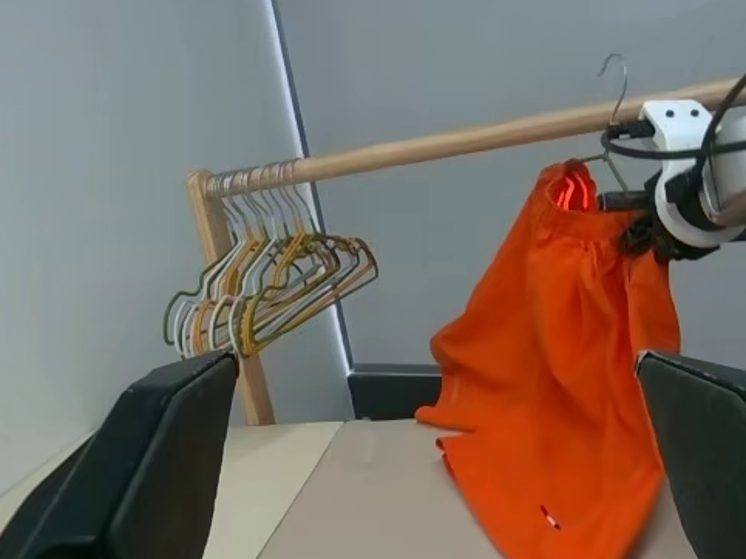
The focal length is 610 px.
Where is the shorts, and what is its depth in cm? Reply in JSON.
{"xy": [550, 385], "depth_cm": 61.1}
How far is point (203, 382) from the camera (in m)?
0.09
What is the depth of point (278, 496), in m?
0.64
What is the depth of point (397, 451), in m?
0.68
